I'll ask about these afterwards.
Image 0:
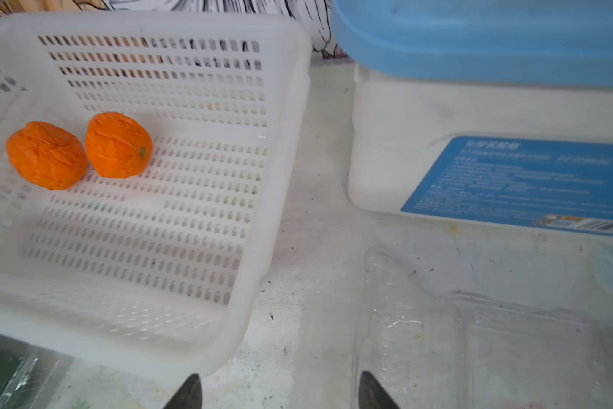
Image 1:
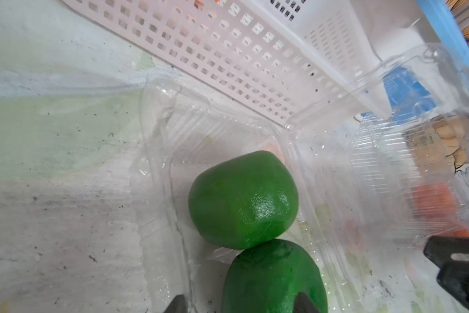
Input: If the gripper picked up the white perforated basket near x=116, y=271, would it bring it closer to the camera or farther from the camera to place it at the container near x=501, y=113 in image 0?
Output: closer
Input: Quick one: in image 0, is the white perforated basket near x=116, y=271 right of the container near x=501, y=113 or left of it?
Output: left
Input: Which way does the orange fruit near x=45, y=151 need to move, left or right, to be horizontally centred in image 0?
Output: right
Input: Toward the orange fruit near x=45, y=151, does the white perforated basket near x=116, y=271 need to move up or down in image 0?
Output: up
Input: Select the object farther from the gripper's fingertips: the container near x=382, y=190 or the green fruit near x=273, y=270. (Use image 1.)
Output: container
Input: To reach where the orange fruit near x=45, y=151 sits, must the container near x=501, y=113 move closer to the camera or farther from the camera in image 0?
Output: farther
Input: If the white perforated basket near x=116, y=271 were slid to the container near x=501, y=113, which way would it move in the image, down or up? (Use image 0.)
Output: up
